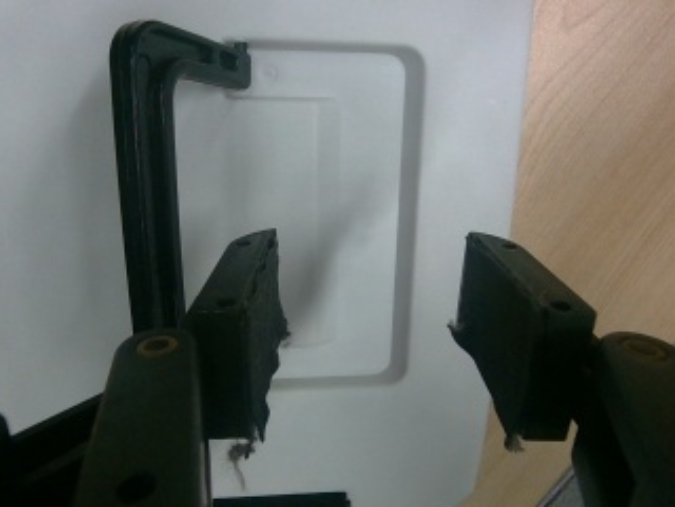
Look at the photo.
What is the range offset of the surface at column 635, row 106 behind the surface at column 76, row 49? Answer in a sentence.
The surface at column 635, row 106 is 4.8 cm farther back.

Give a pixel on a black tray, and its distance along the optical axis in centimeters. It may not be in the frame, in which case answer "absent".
absent

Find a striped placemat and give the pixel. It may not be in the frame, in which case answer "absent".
absent

